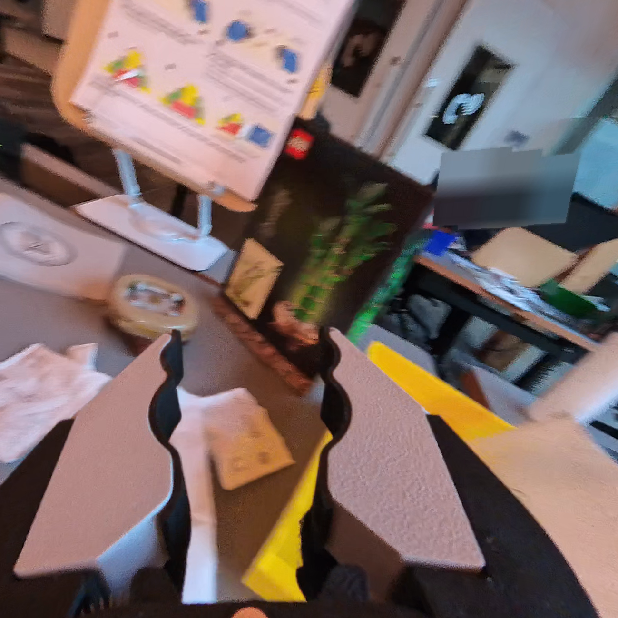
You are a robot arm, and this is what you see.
What's the camera depth reading for the round model at (152, 305) in mm? Format: JSON
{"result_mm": 407}

Depth reading at pixel (366, 68) in mm? Format: JSON
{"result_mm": 4157}

Which is more close to camera, pixel (595, 36) or pixel (168, 497)? Format: JSON
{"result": "pixel (168, 497)"}

